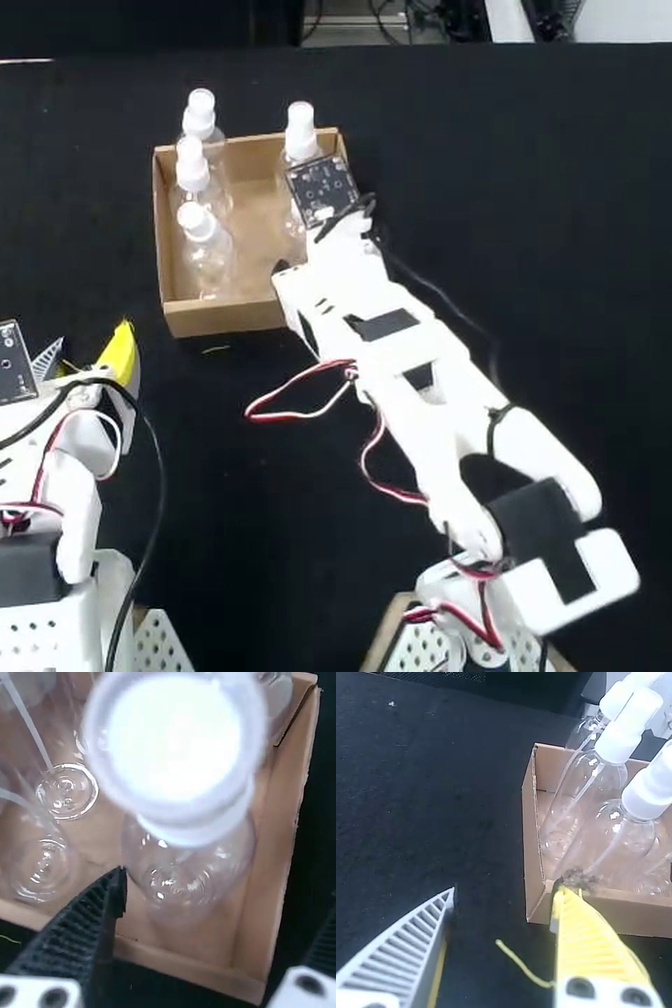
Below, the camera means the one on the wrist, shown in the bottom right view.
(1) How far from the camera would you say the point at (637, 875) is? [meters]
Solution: 0.291
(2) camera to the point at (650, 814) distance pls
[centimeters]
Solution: 16.8
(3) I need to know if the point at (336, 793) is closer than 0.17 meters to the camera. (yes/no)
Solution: No
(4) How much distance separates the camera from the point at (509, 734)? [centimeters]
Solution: 38.3
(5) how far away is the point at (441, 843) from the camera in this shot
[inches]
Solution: 10.6
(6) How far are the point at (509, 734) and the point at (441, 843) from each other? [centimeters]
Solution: 18.1
